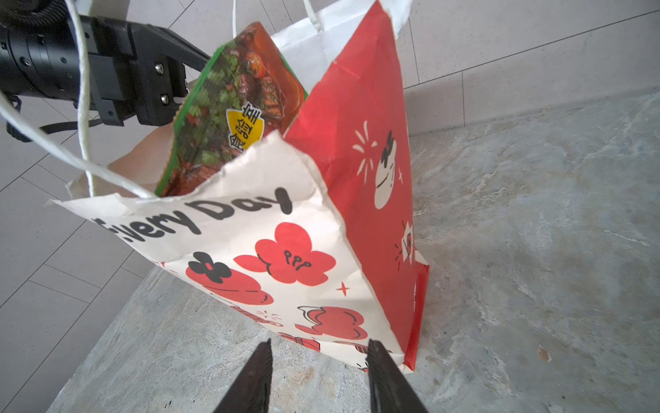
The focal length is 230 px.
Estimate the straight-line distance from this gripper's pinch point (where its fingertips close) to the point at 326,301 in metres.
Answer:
0.036

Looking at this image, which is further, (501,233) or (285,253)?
(501,233)

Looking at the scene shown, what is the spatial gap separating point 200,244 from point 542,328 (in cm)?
27.2

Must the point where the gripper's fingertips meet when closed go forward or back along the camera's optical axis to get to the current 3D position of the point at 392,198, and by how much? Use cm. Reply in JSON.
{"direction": "forward", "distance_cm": 3.2}

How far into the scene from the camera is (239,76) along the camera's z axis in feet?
0.457

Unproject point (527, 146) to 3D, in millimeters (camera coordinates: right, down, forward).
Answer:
(273, -92, 300)

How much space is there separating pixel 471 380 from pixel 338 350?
118 millimetres

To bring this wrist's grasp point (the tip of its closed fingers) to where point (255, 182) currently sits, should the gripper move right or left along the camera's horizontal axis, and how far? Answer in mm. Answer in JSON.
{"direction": "left", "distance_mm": 20}

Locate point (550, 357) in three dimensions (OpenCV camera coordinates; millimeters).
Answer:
(187, 101, 185)

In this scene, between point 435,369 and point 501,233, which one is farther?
point 501,233

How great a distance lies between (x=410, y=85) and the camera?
1.258 feet

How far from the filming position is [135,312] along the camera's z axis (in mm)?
531

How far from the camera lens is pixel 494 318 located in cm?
21.6

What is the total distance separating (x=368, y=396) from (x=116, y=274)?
709mm

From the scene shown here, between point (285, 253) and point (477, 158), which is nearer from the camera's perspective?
point (285, 253)

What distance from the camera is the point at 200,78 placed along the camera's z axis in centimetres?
12.4

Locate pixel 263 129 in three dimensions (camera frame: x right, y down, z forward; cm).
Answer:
(-3.6, -5.7, 15.1)

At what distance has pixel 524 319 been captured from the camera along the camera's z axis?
8.09 inches

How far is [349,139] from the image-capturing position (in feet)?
0.274

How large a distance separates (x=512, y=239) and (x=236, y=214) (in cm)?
28.8

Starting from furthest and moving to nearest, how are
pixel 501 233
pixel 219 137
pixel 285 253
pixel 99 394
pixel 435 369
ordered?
1. pixel 99 394
2. pixel 501 233
3. pixel 435 369
4. pixel 219 137
5. pixel 285 253

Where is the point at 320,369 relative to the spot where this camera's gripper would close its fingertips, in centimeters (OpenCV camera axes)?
(0.4, 10.6, 17.0)

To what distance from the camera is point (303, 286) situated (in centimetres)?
12.1

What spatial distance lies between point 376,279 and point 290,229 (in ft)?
0.179

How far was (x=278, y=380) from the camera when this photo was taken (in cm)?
28.0

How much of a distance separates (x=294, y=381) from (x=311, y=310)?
18.1 cm

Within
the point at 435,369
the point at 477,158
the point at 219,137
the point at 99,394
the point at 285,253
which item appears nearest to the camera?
the point at 285,253
